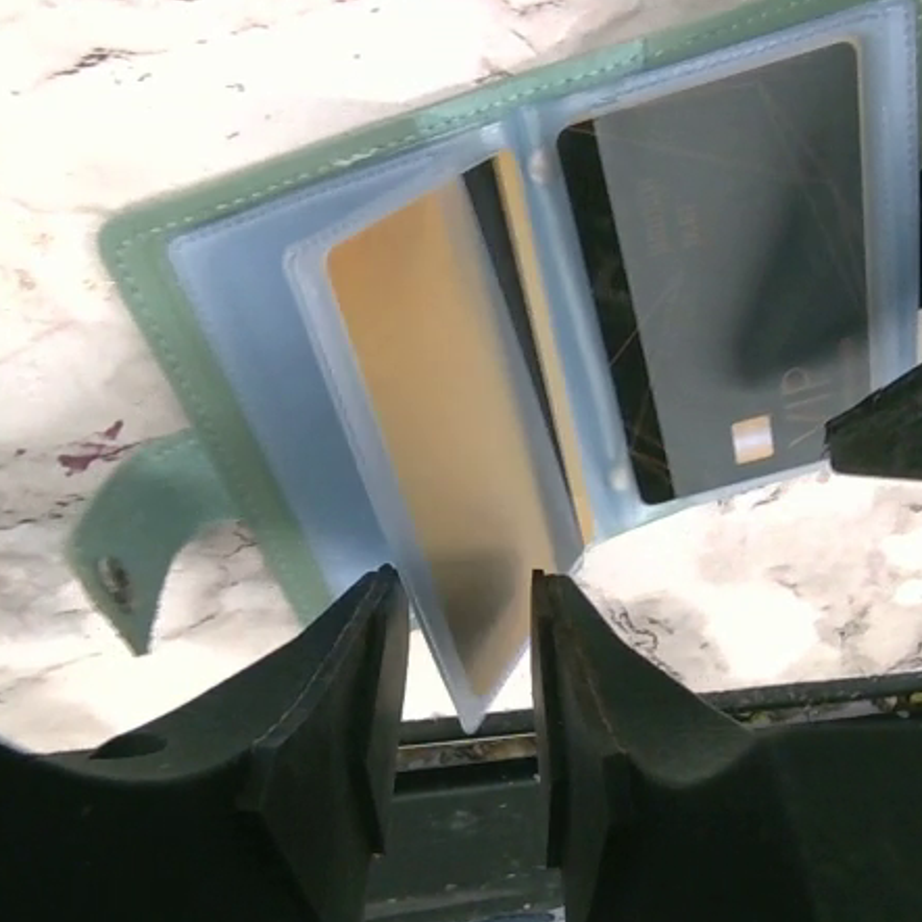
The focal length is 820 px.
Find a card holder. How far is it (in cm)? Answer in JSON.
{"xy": [570, 305], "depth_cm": 16.2}
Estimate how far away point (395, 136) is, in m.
0.146
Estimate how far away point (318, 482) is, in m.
0.170
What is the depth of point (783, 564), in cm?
22.4
